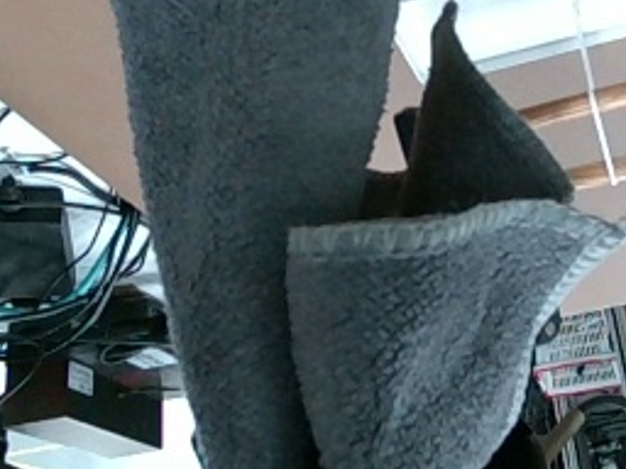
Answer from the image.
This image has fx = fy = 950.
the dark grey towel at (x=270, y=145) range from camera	16 cm
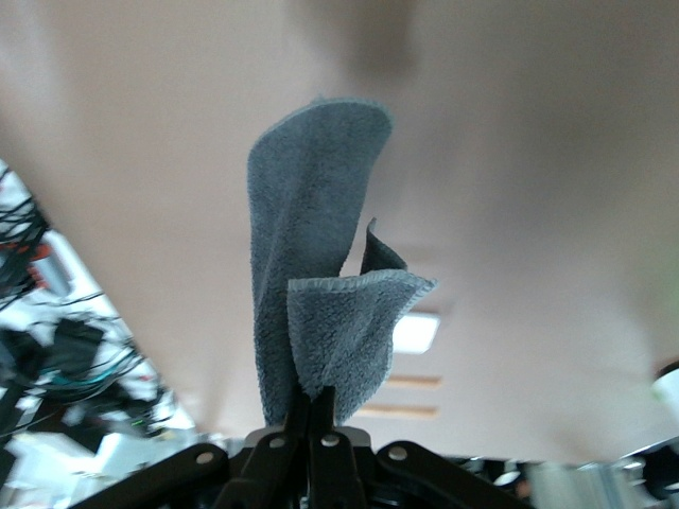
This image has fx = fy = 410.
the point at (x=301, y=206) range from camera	17 cm
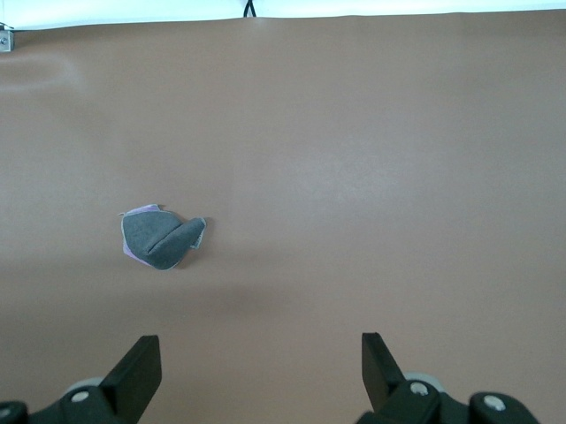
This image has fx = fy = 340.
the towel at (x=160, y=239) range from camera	59 cm
